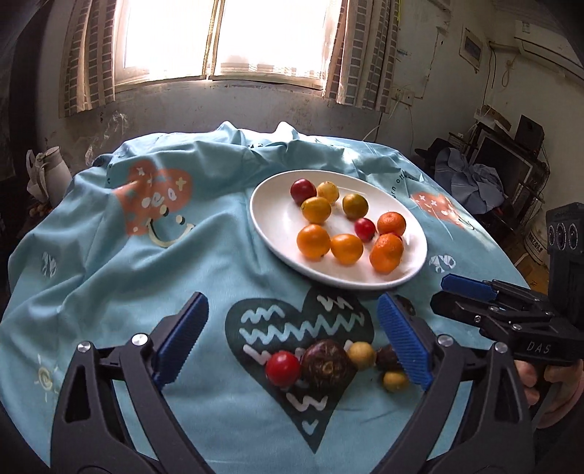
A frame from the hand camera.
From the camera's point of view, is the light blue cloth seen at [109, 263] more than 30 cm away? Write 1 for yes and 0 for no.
0
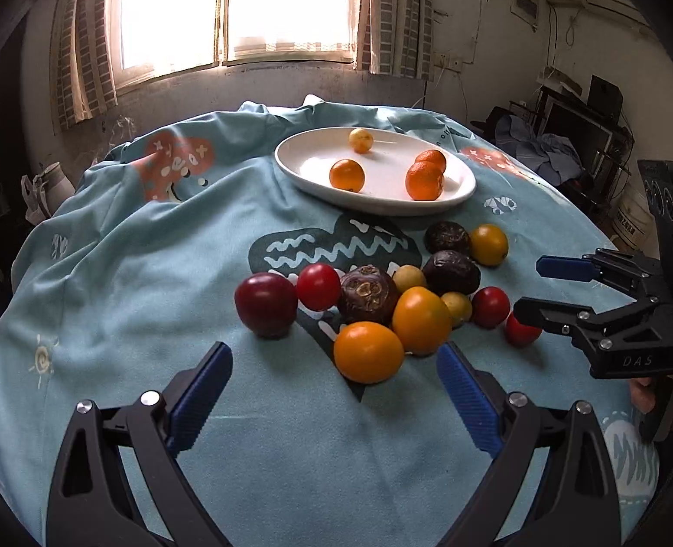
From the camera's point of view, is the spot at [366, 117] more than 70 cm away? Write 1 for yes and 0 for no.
0
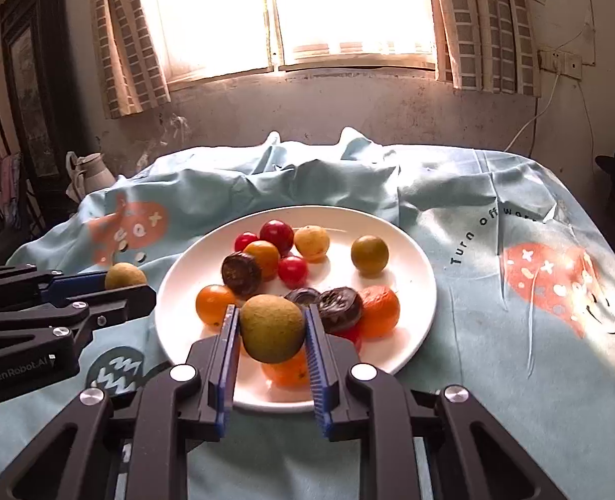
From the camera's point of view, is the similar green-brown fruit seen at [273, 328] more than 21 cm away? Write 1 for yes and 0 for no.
0
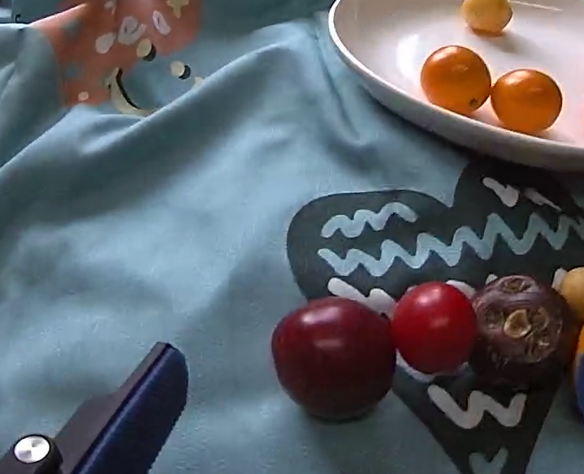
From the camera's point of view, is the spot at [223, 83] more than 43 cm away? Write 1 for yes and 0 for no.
0
